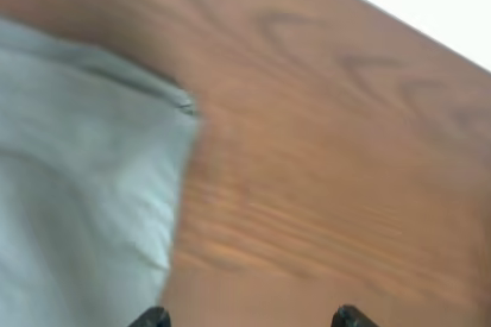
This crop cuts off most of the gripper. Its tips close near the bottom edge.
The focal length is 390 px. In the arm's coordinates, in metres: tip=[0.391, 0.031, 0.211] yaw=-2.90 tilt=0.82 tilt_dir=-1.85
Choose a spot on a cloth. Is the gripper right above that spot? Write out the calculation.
Cloth: at (31, 134)
Spot straight below the gripper: (113, 293)
Error right in the image ≈ -0.063 m
Error up in the image ≈ 0.104 m
Image right, in the arm's axes = (cos(yaw), sin(yaw)) = (cos(-2.90), sin(-2.90)) = (-0.971, -0.239)
Image up, in the arm's axes = (-sin(yaw), cos(yaw)) = (0.239, -0.971)
Move = error right × image right + error up × image up = -0.063 × (-0.971, -0.239) + 0.104 × (0.239, -0.971) = (0.086, -0.086) m
New position = tip + move = (0.391, 0.031) + (0.086, -0.086) = (0.477, -0.055) m
Distance to move = √(0.086² + (-0.086)²) = 0.122 m
Lined up (within 0.02 m)? 0.122 ≥ 0.02, so no
